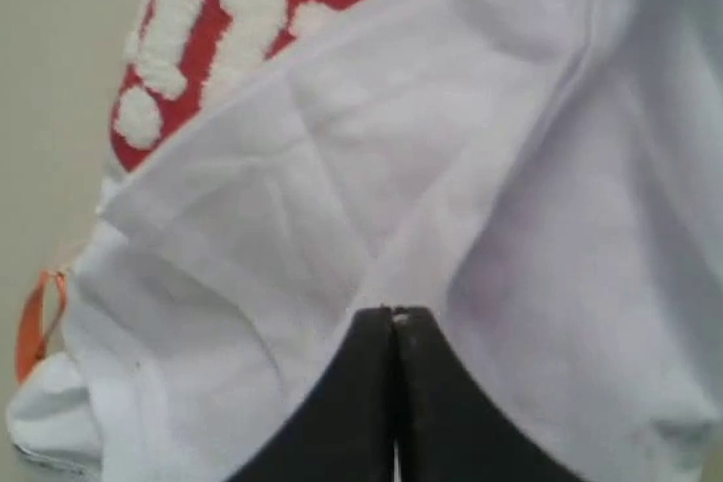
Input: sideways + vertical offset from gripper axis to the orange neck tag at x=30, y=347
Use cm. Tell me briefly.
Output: Shift 16.5 centimetres to the left and 10.4 centimetres down.
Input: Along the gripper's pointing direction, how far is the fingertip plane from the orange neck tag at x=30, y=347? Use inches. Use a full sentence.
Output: The fingertips would draw level with the orange neck tag at x=30, y=347 after a forward move of 6.0 inches.
